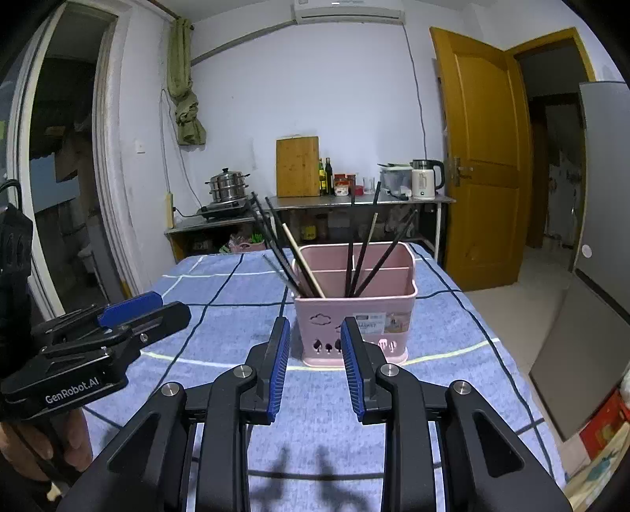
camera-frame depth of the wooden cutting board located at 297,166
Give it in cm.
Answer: The wooden cutting board located at 297,166 sits about 160.8 centimeters away.
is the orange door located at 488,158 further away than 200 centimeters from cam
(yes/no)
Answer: no
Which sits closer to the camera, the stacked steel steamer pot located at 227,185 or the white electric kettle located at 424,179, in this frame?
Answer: I'd say the white electric kettle.
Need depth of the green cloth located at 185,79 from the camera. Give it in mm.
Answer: 1174 millimeters.
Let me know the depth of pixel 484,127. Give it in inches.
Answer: It's 43.3 inches away.
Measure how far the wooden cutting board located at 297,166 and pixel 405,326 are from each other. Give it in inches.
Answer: About 61.2 inches apart.
